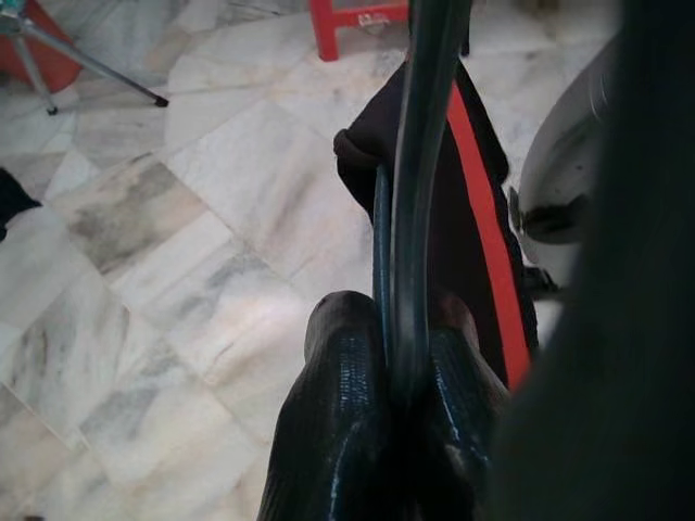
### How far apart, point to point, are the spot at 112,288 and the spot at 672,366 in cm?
Estimated: 116.8 centimeters.

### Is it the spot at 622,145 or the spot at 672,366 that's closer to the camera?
Going with the spot at 672,366.

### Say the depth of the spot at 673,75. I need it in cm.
Looks like 11.7 centimeters.

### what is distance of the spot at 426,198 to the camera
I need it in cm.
6.8 centimeters, roughly.

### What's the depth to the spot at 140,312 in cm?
Roughly 100.9 centimeters.

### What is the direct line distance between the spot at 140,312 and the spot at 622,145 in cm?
Approximately 105.3 centimeters.

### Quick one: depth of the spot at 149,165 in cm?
That's 115.9 centimeters.

